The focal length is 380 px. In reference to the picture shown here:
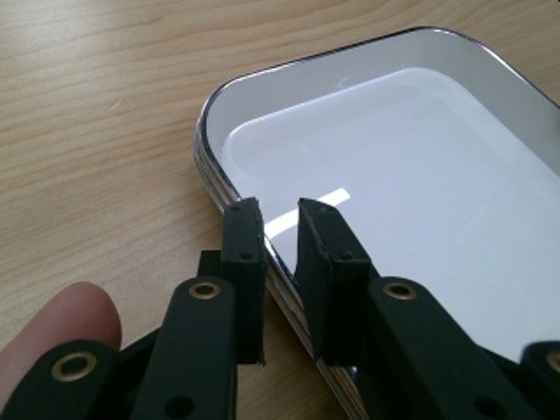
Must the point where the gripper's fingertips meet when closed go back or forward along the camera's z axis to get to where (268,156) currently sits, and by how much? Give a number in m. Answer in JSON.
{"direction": "forward", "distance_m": 0.042}

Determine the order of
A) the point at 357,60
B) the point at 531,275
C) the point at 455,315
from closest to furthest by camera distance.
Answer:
the point at 455,315, the point at 531,275, the point at 357,60

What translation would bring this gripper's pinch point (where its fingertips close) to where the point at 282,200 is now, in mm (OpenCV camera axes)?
(2, -11, 29)

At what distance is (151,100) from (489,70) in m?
0.158

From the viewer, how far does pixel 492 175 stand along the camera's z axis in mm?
182

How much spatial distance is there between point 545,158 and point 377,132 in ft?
0.263

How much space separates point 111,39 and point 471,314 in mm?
191

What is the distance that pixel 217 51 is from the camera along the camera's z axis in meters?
0.190

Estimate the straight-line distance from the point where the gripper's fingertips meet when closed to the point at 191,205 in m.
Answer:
0.043

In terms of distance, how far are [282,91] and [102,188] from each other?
8.4 centimetres

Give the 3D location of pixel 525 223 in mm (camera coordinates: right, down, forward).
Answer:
(105, 6, 172)

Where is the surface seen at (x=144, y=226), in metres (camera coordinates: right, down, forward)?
(-0.048, 0.006, 0.131)

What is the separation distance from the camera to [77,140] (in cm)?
14.1

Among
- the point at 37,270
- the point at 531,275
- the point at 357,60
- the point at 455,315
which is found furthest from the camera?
the point at 357,60

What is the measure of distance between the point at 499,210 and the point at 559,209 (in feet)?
0.095

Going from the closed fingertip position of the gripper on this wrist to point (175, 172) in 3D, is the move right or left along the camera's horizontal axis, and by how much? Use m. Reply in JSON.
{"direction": "left", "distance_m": 0.040}

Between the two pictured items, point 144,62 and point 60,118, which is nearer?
point 60,118

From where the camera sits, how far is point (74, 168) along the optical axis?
13.4 centimetres

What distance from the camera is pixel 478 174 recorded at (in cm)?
18.1

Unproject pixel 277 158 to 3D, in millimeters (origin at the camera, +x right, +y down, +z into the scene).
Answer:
(-1, -21, 157)

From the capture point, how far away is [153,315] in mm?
117

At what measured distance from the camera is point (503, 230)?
0.549ft

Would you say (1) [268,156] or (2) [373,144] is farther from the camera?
(2) [373,144]

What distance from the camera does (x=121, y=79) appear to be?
0.163 metres

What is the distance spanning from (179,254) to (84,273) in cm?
3.1

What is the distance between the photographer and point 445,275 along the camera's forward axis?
144 millimetres
